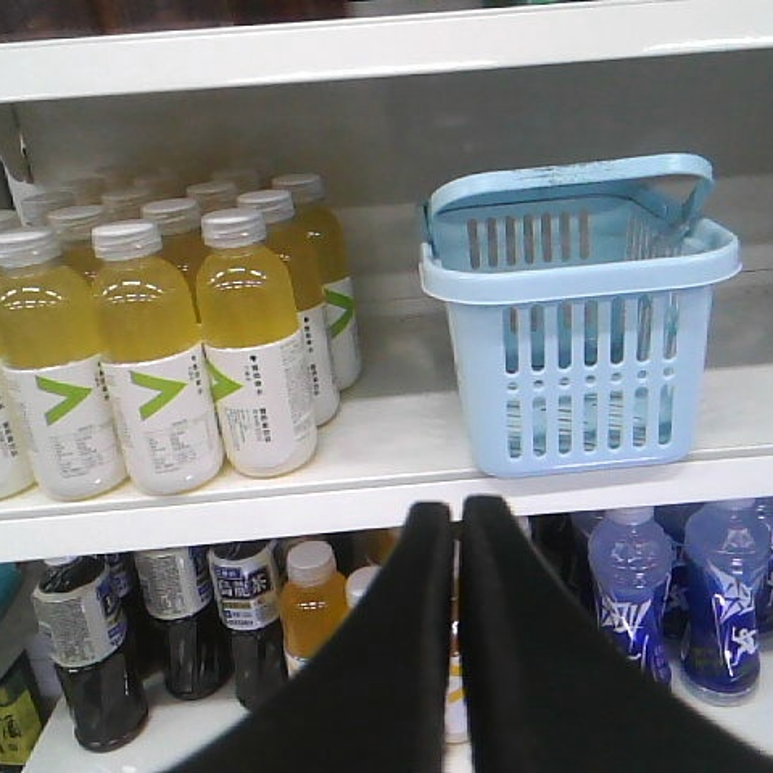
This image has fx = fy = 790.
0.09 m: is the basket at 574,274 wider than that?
Yes
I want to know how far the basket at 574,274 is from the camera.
Approx. 45.9 cm
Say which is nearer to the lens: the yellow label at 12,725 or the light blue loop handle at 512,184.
The light blue loop handle
